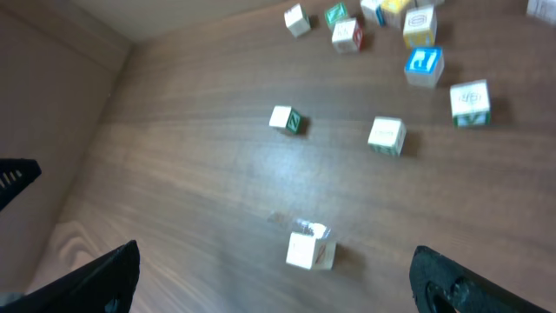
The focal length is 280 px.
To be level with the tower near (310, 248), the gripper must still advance 14.5 centimetres.
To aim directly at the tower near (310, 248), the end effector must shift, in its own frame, down.
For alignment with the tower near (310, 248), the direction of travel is right.
